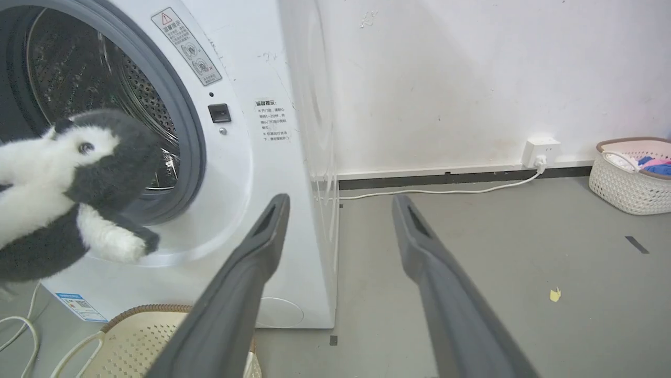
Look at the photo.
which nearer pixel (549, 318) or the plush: The plush.
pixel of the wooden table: No wooden table in this image.
